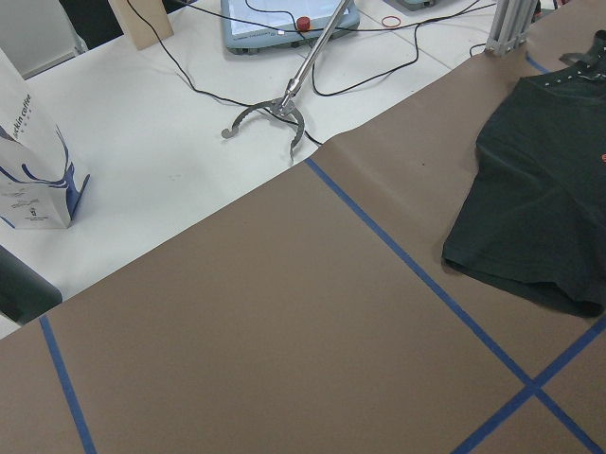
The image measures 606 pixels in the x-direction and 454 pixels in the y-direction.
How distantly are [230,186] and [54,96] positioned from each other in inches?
19.88

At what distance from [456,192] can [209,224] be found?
13.17 inches

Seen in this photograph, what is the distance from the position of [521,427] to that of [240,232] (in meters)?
0.386

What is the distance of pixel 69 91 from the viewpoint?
96.1 centimetres

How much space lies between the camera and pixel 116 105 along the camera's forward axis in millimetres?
919

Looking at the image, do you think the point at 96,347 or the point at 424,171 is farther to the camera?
the point at 424,171

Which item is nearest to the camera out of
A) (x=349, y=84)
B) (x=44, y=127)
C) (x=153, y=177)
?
(x=44, y=127)

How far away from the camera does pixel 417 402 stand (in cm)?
44.9

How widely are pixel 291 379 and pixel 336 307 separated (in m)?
0.096

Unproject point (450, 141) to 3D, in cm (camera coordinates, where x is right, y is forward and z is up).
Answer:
(21.2, 63.7, 12.8)

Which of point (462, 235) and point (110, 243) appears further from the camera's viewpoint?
point (110, 243)

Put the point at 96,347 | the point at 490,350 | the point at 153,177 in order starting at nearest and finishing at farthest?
the point at 490,350 → the point at 96,347 → the point at 153,177

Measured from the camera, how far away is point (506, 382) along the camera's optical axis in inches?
17.74

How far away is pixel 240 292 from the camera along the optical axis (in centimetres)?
53.9

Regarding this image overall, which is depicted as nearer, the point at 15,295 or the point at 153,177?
the point at 15,295

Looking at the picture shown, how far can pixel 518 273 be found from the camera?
512mm

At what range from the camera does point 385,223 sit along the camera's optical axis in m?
0.570

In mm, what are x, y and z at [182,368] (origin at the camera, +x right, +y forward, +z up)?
(-136, 495, -156)

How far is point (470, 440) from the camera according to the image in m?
0.426

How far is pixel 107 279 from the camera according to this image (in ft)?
1.861

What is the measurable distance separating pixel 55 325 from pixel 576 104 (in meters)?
0.774

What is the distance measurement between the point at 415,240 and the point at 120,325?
1.231 feet

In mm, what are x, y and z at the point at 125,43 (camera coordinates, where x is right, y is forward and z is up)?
(-422, 1042, 443)
